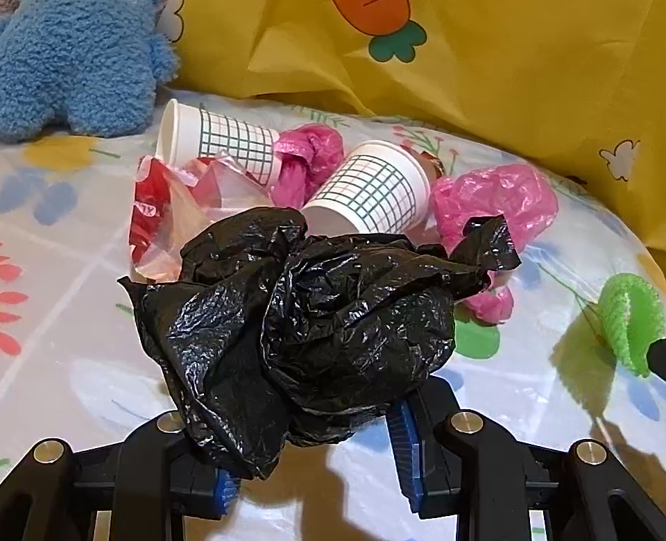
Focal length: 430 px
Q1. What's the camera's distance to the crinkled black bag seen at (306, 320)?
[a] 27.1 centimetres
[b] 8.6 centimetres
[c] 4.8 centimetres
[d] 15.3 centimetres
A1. b

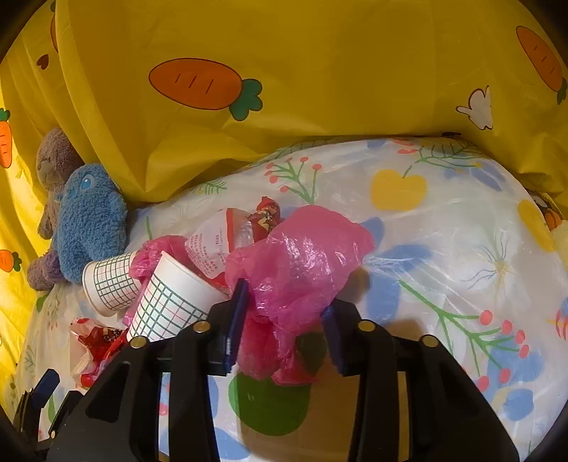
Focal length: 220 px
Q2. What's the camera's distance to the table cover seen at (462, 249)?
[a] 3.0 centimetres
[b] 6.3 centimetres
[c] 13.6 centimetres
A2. c

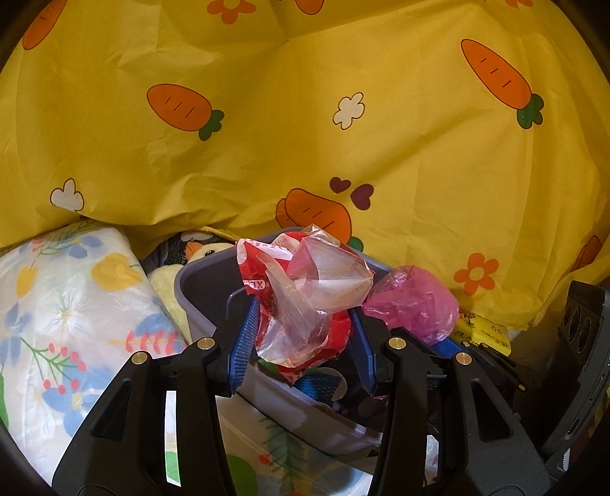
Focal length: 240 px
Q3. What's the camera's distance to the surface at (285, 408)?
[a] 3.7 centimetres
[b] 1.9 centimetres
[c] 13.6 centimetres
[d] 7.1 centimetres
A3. c

